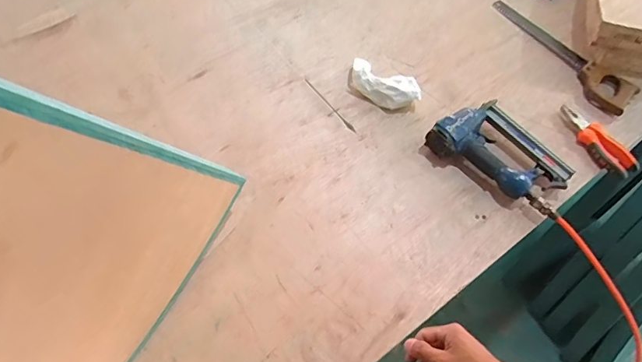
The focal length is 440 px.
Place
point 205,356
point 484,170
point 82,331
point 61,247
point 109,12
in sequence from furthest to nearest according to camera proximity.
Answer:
point 109,12 → point 484,170 → point 205,356 → point 82,331 → point 61,247

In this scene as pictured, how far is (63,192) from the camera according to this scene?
0.362m

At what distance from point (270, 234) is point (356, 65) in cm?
39.5

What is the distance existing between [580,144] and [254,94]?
0.629 meters

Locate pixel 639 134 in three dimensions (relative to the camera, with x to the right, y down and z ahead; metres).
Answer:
(0.615, -0.090, 0.841)

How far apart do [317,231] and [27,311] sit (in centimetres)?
42.5

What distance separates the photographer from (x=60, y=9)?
95.8 centimetres

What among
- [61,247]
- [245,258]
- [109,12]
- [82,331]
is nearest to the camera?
[61,247]

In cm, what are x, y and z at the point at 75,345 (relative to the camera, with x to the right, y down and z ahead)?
(-26.6, 17.9, 48.3)

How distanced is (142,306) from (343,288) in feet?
0.939

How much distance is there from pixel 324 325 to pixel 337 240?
0.453 feet

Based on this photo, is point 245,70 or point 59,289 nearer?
point 59,289

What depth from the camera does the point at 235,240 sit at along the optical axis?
2.340 ft

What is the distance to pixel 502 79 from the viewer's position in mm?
917

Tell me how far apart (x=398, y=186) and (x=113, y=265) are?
0.479m

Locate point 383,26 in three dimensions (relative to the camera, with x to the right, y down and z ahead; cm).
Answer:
(13.7, -33.9, 97.3)

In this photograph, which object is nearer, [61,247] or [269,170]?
[61,247]

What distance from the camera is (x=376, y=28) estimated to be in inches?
38.40

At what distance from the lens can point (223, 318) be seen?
0.644 m

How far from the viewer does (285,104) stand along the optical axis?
87.5 cm

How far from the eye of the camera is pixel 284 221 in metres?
0.742

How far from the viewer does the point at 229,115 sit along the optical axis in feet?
2.796
